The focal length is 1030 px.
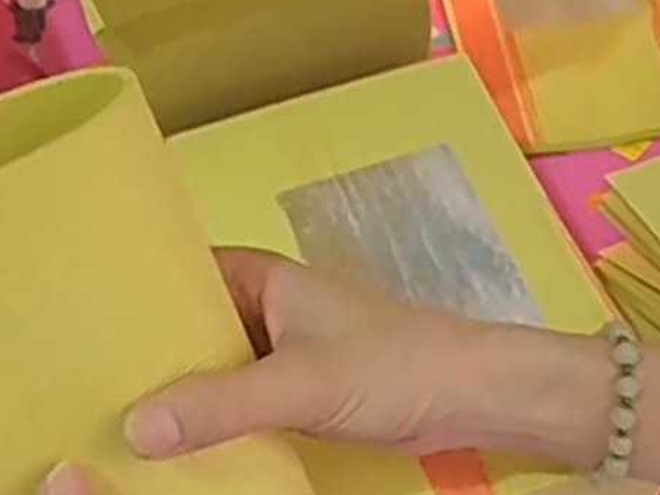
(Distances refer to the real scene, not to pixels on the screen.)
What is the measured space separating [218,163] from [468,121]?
0.122 metres

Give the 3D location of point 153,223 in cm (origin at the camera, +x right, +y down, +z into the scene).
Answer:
(-5.0, -0.6, 30.2)

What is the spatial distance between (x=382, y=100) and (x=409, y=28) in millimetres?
55

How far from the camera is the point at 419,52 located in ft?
1.821

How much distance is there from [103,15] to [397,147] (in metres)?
0.145

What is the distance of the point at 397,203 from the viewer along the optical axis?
481 mm

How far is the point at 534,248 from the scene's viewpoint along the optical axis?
470mm

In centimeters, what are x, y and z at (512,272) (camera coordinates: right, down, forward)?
(8.3, 1.2, 46.2)

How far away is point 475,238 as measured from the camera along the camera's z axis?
18.55 inches

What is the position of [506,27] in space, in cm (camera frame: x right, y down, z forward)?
(11.5, -13.9, 67.3)

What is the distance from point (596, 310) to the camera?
1.457 feet

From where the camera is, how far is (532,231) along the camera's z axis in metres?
0.475

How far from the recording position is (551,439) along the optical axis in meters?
0.344

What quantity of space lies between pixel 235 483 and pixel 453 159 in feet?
0.719

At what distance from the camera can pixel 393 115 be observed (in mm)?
505

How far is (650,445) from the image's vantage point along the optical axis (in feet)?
1.153
